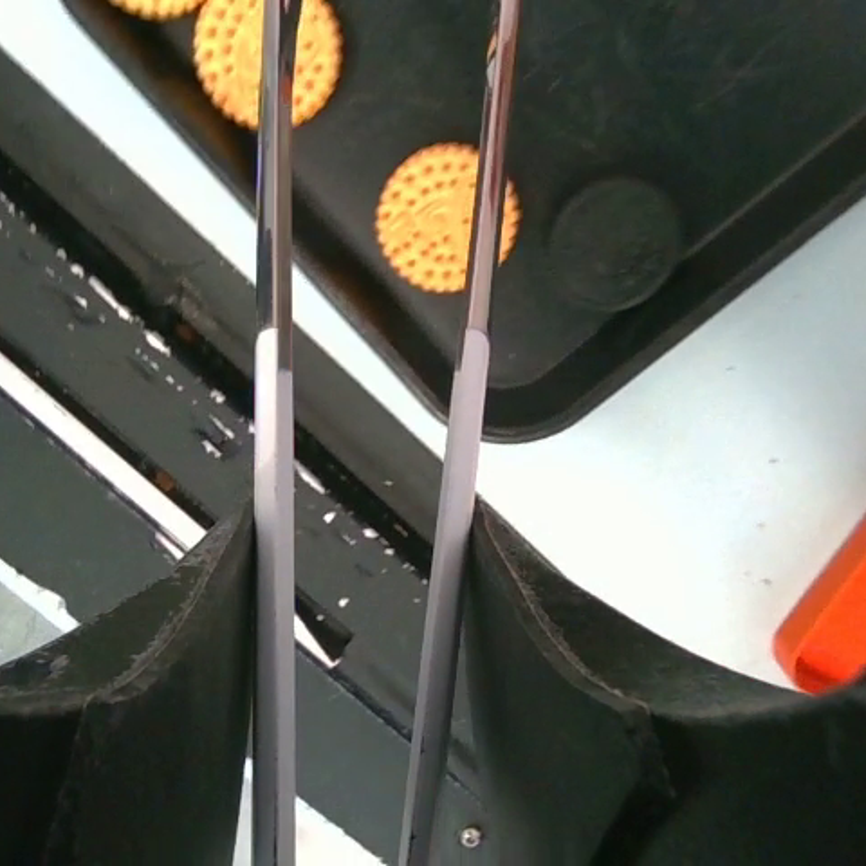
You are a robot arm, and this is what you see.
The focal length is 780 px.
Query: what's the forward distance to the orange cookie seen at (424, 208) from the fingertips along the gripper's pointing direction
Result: ~6 inches
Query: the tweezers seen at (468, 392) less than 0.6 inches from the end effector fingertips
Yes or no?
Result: no
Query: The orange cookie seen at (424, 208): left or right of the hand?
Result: right
